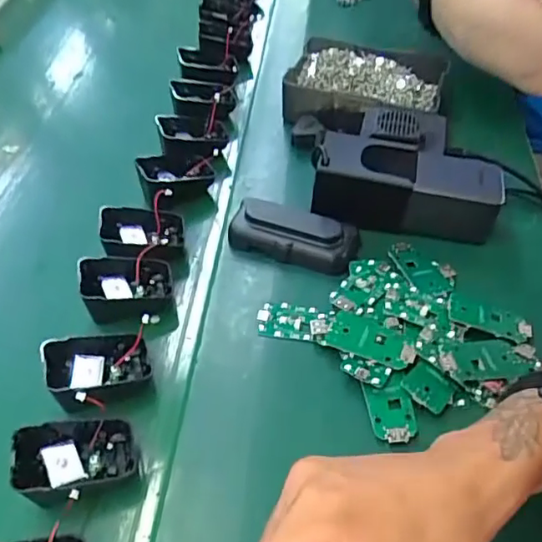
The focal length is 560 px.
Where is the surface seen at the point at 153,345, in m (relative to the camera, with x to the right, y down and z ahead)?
(-0.089, 0.057, 0.423)

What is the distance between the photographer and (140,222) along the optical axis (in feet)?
1.60

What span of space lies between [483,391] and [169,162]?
34.7 centimetres

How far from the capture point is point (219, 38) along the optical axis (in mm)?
714

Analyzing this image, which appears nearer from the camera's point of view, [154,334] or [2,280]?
[154,334]

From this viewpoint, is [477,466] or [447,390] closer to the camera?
[477,466]

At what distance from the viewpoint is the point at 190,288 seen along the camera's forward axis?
47.2 centimetres

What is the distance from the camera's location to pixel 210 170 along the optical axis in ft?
1.78

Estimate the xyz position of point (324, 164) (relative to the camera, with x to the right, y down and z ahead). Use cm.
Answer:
(4.5, -8.9, 47.3)

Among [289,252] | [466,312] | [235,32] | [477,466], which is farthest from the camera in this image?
[235,32]

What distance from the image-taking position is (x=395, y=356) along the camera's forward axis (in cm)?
38.8

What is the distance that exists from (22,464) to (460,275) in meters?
0.35

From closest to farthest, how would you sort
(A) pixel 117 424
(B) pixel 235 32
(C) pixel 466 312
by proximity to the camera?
(A) pixel 117 424 < (C) pixel 466 312 < (B) pixel 235 32

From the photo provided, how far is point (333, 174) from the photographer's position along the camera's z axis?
467 mm

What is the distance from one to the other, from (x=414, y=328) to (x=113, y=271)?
0.780ft

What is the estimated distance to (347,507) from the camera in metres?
0.22

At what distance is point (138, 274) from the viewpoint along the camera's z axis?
452 millimetres

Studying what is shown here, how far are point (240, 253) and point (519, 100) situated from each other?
0.39 meters

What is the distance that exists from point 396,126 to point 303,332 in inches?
8.51

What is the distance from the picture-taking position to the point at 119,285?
0.44 metres

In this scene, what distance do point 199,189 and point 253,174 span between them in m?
0.06

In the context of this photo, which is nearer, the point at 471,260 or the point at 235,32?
the point at 471,260

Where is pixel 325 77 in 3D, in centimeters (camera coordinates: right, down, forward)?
(6.1, -21.4, 62.8)
